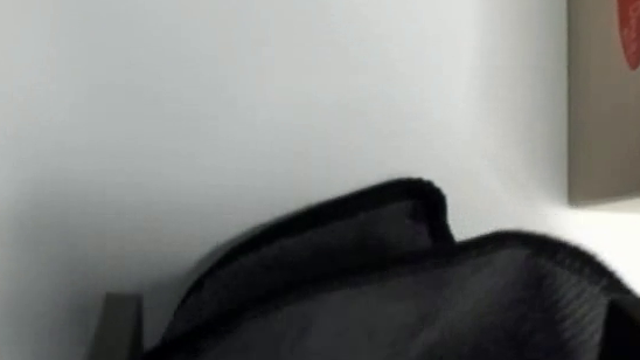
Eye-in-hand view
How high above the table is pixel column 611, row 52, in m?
0.023
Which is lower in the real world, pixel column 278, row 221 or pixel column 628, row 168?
pixel column 278, row 221
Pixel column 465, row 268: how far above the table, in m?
0.031
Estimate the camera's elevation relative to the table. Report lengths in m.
0.249
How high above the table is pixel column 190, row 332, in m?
0.015
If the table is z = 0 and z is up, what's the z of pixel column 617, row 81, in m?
0.027
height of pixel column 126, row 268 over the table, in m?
0.000
